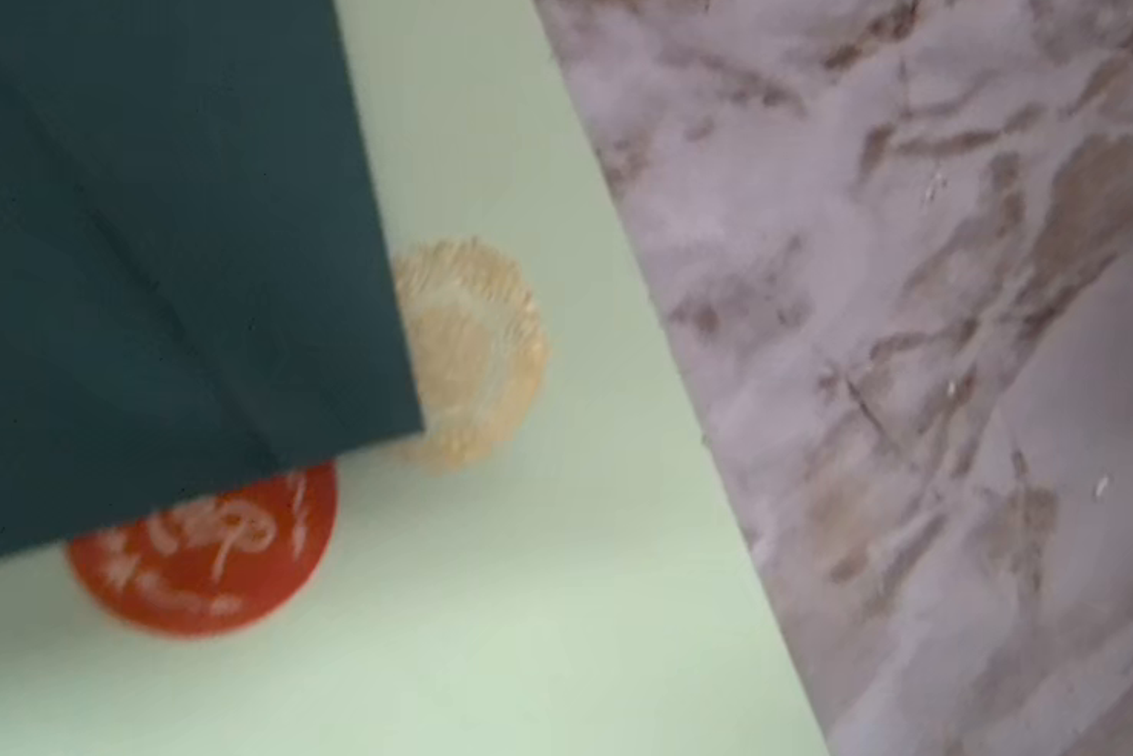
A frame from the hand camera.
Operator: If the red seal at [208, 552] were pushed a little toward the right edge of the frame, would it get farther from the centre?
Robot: no
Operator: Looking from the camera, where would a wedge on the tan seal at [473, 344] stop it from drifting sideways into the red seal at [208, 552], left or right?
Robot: left
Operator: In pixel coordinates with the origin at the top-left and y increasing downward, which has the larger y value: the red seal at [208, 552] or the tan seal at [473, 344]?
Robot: the red seal
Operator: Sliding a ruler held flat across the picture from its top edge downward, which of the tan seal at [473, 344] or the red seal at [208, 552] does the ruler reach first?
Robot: the tan seal
